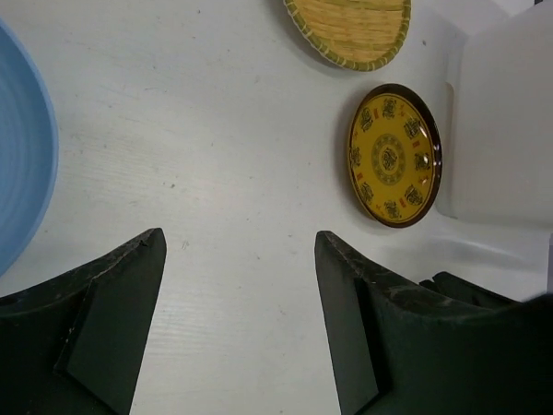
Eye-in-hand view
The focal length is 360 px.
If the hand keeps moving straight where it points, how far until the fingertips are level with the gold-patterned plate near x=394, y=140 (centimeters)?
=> about 21.6 cm
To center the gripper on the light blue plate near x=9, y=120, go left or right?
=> left
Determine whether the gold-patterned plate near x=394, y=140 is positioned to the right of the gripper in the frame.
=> yes
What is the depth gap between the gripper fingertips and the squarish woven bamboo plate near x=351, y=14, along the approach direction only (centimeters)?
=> about 28.3 cm
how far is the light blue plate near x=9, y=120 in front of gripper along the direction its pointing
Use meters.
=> about 0.085 m
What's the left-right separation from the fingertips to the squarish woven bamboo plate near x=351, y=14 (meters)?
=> right by 0.102 m
